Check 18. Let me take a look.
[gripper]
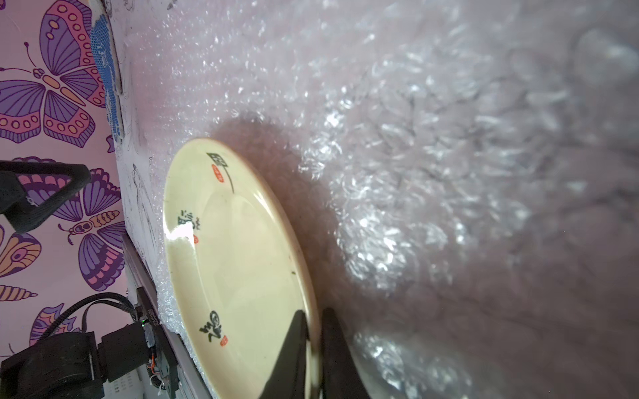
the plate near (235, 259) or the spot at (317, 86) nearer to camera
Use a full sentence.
Out of the plate near (235, 259) and the spot at (317, 86), closest to the camera is the spot at (317, 86).
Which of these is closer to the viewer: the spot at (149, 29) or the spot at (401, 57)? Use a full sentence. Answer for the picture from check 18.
The spot at (149, 29) and the spot at (401, 57) differ in depth, and the closer of them is the spot at (401, 57).
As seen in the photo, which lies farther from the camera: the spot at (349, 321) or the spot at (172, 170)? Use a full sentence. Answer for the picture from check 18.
Checking the spot at (349, 321) against the spot at (172, 170), the farther from the camera turns out to be the spot at (172, 170).
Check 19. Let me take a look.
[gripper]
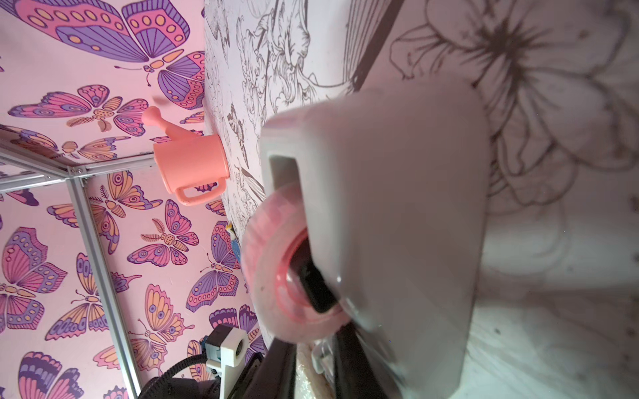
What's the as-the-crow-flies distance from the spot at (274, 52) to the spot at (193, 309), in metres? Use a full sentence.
Measured in 3D, the distance from the spot at (274, 52) to the spot at (193, 309) is 0.881 m.
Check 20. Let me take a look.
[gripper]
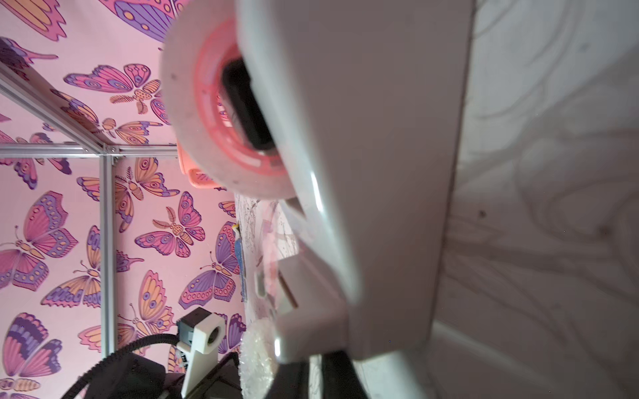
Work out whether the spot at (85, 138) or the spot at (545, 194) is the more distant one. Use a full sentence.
For the spot at (85, 138) versus the spot at (545, 194), the deeper object is the spot at (85, 138).
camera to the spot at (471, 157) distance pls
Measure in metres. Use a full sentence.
Measured from the camera, the spot at (471, 157) is 0.053 m away.
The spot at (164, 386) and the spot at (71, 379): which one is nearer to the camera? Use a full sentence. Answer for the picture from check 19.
From the camera's viewpoint, the closer of the spot at (164, 386) and the spot at (71, 379) is the spot at (164, 386).
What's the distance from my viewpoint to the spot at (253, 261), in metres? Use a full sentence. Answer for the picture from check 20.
As far as I can tell, the spot at (253, 261) is 0.455 m from the camera.
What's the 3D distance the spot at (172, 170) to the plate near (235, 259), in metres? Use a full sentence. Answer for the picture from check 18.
As the crow flies, the spot at (172, 170) to the plate near (235, 259) is 0.069 m.
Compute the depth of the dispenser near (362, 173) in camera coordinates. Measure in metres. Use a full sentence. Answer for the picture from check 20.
In camera coordinates, the dispenser near (362, 173) has a depth of 0.048 m.
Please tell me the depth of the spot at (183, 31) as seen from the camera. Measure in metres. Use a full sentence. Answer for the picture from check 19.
From where the picture was taken, the spot at (183, 31) is about 0.328 m away.
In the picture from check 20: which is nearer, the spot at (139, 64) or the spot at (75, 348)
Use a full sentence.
Between the spot at (75, 348) and the spot at (139, 64), the nearer to the camera turns out to be the spot at (139, 64).
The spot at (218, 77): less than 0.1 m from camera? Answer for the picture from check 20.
yes
